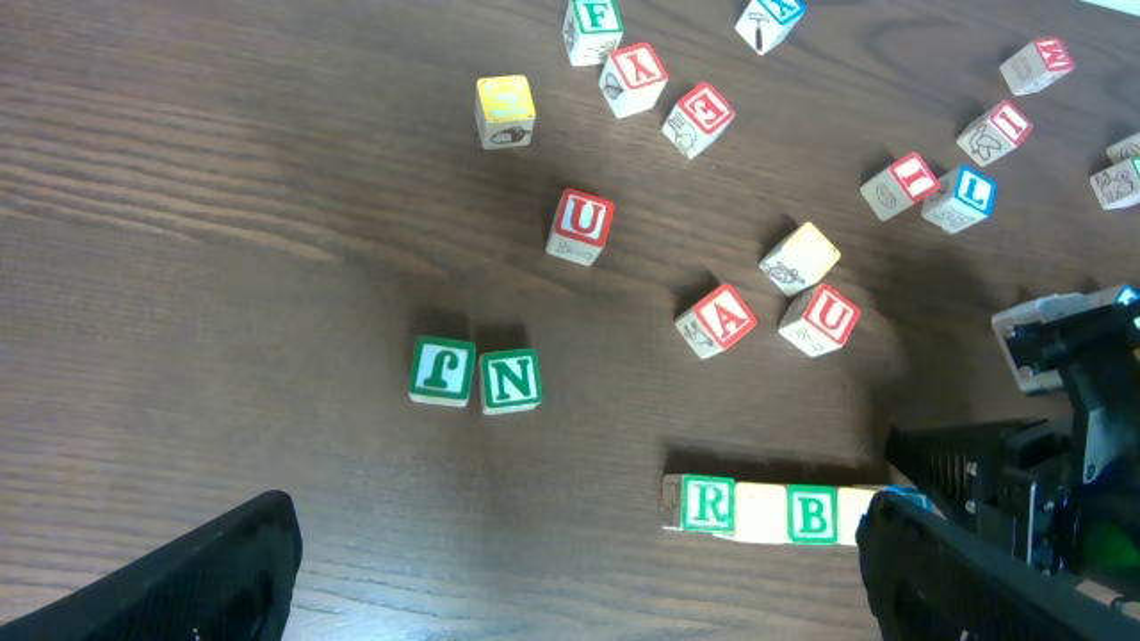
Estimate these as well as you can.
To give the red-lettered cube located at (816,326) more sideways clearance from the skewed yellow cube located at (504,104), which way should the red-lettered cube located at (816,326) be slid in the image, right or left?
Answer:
Right.
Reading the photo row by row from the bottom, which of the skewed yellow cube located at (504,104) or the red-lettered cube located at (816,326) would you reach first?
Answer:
The red-lettered cube.
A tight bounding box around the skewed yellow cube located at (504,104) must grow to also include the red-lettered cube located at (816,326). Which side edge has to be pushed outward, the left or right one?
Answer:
Right.
